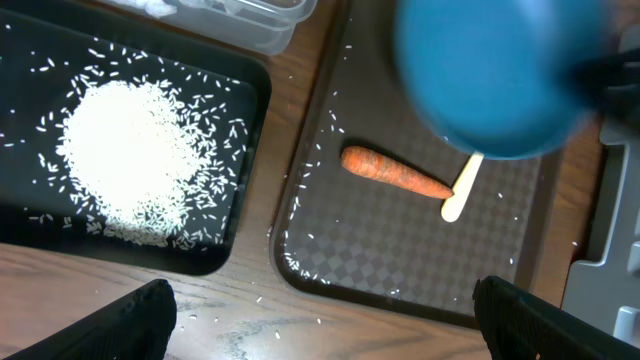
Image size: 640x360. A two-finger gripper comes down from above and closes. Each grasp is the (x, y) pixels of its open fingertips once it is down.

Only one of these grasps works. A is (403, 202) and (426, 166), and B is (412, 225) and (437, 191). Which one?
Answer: A

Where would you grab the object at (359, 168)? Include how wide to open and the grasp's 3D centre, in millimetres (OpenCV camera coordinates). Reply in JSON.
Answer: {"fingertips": [[394, 196], [405, 155]], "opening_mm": 44, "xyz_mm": [81, -5, 338]}

